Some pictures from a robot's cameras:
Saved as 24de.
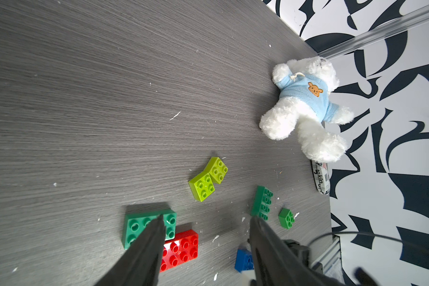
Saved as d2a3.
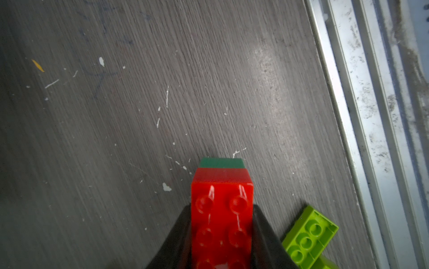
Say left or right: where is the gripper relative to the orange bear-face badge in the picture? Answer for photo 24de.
left

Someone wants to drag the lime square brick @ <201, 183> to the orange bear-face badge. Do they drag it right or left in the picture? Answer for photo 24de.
right

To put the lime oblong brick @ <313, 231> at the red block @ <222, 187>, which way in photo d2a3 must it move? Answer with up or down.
up

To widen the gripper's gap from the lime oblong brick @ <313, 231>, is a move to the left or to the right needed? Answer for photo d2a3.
left

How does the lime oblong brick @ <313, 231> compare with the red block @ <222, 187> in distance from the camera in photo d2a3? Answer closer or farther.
farther

